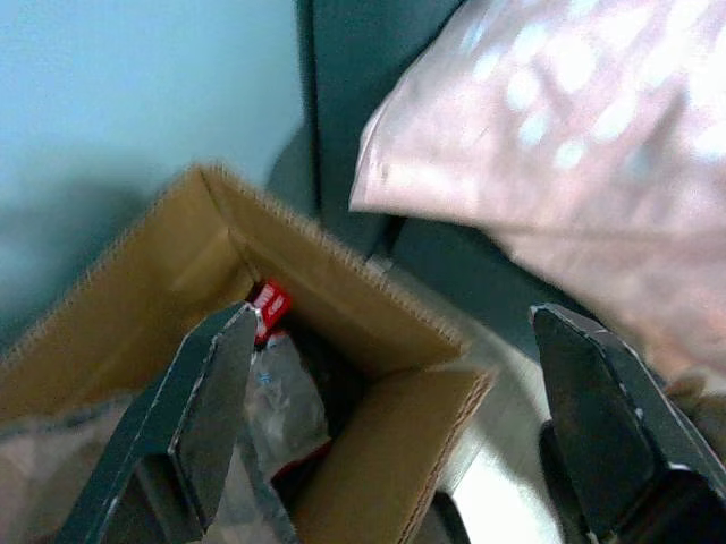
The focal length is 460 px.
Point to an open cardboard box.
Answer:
[340,295]

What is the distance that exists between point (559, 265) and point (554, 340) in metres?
0.33

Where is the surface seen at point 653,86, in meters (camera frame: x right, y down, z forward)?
(0.159, -0.101, 0.251)

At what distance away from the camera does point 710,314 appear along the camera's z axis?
35.9 centimetres

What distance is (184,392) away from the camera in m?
0.07

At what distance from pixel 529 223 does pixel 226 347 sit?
29.6cm

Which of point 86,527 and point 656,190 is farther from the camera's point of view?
point 656,190

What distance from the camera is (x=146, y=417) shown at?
0.233 feet

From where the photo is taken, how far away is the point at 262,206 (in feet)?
1.12

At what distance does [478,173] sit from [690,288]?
0.19m

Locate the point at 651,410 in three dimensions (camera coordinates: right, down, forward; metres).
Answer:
(0.045, 0.022, 0.072)

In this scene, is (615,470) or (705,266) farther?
(705,266)

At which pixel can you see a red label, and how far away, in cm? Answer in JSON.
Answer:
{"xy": [269, 308], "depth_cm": 51.4}

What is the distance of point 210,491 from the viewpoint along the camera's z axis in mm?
79

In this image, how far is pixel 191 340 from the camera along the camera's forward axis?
0.09m

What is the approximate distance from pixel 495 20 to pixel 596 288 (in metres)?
0.25

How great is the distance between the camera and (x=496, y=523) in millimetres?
630

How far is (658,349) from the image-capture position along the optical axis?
0.43 m

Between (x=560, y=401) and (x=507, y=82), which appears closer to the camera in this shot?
(x=560, y=401)
